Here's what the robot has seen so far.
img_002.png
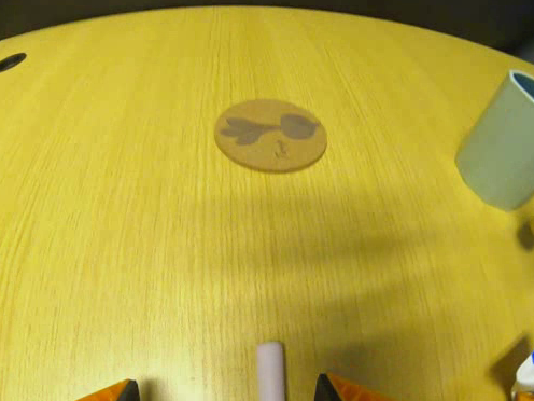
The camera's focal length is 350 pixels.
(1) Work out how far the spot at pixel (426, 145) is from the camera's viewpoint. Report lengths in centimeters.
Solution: Around 29.3cm.
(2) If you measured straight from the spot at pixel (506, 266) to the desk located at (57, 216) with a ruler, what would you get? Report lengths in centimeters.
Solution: Around 33.1cm.
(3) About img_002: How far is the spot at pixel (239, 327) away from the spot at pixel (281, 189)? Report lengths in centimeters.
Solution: Around 10.8cm.
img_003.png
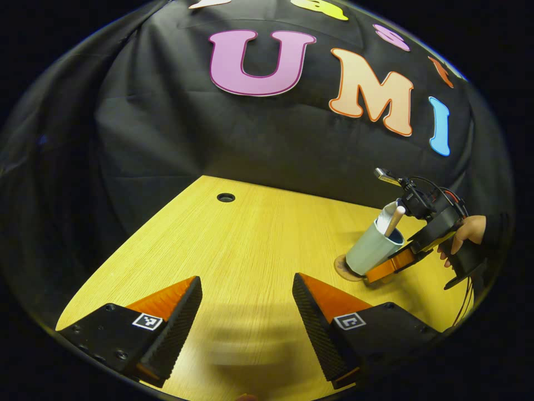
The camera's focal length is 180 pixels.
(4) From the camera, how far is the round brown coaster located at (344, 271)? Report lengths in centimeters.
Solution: Around 32.2cm.
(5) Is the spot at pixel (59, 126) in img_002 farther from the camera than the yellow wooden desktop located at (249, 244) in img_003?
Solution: No.
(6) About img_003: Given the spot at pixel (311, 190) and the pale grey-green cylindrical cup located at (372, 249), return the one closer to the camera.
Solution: The pale grey-green cylindrical cup located at (372, 249).
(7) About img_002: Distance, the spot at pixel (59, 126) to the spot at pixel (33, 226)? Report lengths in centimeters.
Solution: Around 11.6cm.
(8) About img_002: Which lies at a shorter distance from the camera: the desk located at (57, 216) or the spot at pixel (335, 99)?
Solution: The desk located at (57, 216).
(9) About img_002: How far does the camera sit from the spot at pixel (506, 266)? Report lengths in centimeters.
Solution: Around 22.0cm.
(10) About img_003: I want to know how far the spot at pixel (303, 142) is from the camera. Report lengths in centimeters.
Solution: Around 52.2cm.
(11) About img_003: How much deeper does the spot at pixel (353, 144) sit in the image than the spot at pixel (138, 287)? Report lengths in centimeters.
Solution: Around 31.9cm.
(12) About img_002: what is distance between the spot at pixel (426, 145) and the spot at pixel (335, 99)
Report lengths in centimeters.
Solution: Around 9.8cm.
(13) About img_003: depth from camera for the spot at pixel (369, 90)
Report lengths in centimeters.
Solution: Around 38.7cm.
